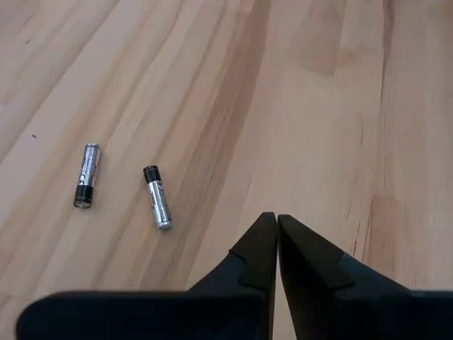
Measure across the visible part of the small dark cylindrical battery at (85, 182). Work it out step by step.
Real size: about 4.5 cm
Edge pixels: (81, 208), (93, 144)
Size in the image = sqrt((93 - 81)^2 + (208 - 144)^2) = 65 px
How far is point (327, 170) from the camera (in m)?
0.24
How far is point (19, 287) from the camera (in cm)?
17.1
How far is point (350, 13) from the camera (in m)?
0.32
